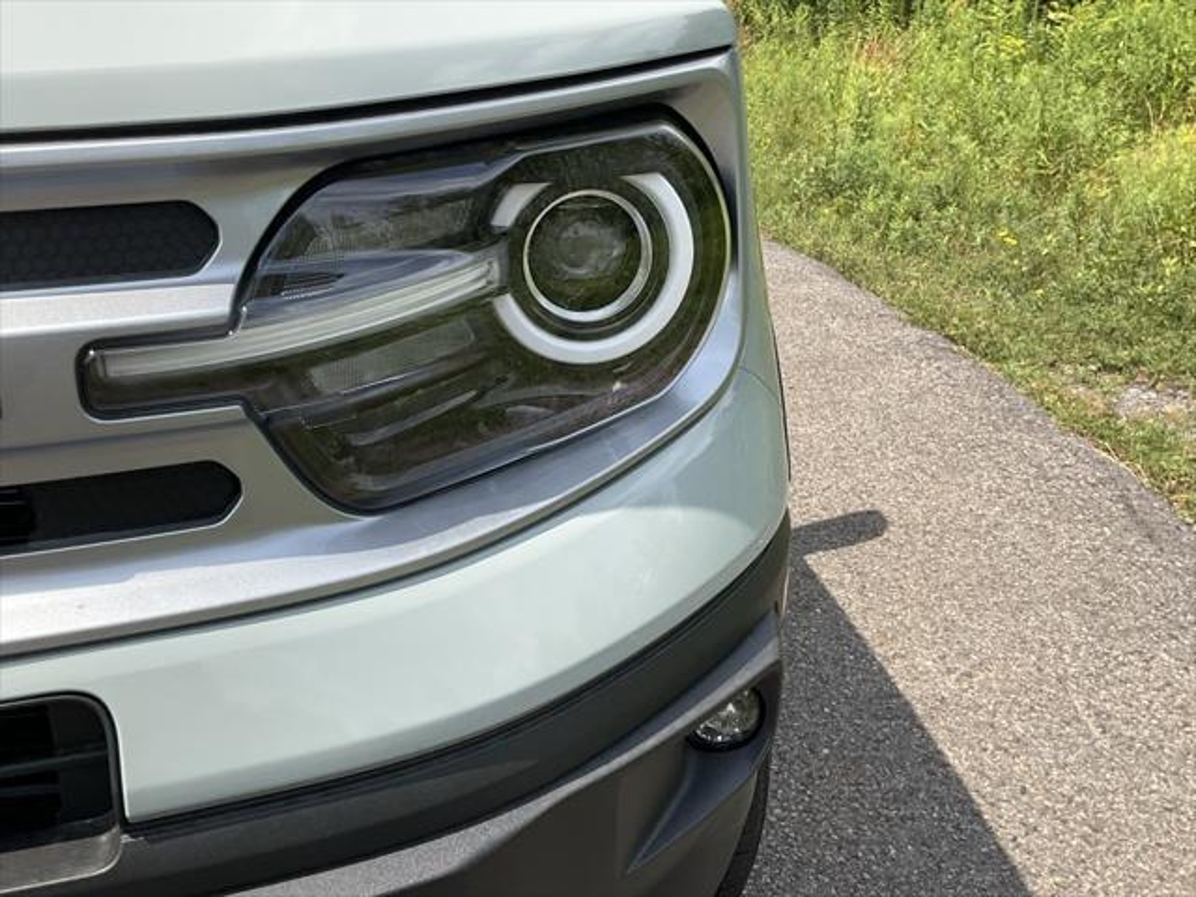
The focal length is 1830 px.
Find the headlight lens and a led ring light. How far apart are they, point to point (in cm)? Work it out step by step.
Headlight lens: pixel (458, 309), depth ≈ 128.6 cm
Led ring light: pixel (640, 324), depth ≈ 135.7 cm
Difference in the image plane ≈ 12.9 cm
Depth difference = 135.7 - 128.6 = 7.1 cm
Straight-line distance = √(difference in the image plane² + depth difference²) = √(12.9² + 7.1²) = 14.7 cm
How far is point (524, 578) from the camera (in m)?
1.279
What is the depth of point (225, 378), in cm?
121.6
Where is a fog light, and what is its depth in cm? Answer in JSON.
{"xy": [731, 722], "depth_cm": 147.2}
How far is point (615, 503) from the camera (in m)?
1.318
